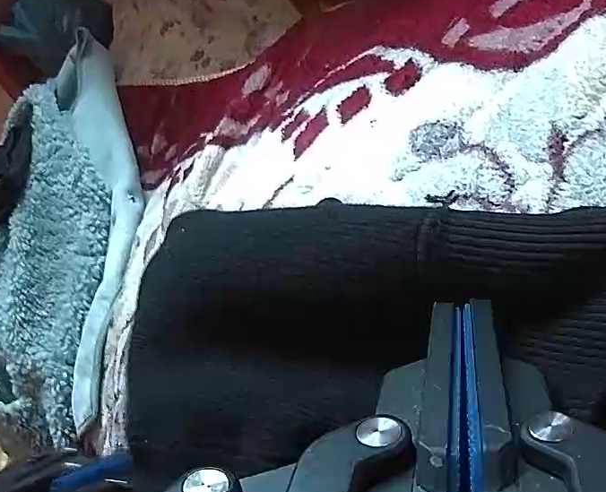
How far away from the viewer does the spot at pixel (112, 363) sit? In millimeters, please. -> 454 millimeters
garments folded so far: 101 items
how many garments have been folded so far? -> 101 items have been folded so far.
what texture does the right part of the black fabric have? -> ribbed, with parallel ridges
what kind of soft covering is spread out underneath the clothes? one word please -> blanket
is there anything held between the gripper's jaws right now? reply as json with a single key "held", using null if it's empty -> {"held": null}
